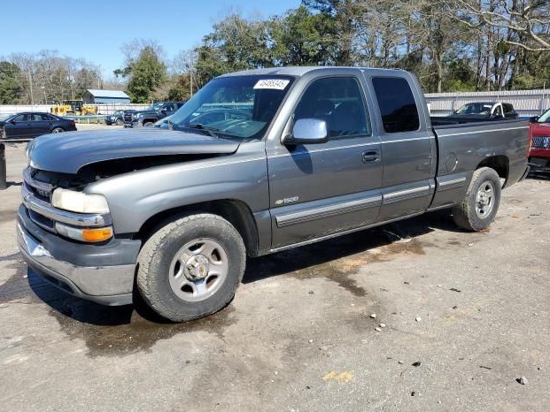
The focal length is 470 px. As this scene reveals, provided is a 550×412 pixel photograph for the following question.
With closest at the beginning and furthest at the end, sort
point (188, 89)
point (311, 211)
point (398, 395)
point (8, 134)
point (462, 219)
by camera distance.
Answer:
point (398, 395), point (311, 211), point (462, 219), point (8, 134), point (188, 89)

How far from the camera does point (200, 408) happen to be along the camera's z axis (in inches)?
104

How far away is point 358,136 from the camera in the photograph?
4.41 meters

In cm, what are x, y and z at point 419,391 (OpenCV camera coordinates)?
(86, 111, 281)

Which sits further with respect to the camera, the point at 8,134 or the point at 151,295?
the point at 8,134

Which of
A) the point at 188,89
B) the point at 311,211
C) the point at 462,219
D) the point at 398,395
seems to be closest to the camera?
the point at 398,395

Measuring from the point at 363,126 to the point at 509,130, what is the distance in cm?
267

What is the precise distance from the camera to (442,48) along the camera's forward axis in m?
38.1

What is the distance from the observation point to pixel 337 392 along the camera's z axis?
2800mm

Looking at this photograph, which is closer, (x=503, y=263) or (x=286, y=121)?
(x=286, y=121)

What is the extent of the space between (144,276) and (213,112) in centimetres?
178

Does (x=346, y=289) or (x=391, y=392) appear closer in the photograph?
(x=391, y=392)

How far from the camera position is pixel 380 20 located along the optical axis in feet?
109

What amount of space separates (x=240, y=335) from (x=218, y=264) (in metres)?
0.57

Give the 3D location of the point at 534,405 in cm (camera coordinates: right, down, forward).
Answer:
(148, 114, 268)

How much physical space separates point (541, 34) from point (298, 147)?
120 feet

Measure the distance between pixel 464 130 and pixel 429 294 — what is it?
2232mm

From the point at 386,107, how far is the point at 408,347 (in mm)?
2449

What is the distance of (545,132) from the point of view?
9918mm

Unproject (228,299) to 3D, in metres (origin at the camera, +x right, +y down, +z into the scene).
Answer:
(-0.37, 0.75, 3.77)

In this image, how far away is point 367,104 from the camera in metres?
4.52

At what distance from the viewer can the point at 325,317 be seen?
3744 mm

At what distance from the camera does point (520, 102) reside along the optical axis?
2556 centimetres
